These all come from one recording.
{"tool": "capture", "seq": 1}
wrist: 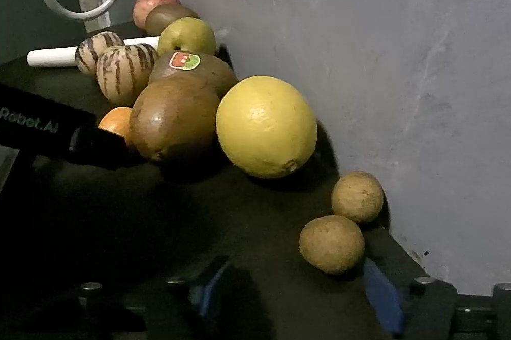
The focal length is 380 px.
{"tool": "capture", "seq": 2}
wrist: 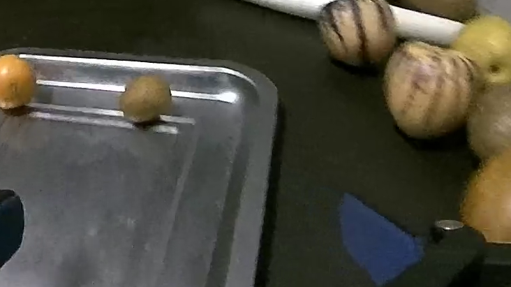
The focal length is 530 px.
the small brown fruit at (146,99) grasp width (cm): 2.9
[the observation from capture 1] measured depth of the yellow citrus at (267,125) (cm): 19.0
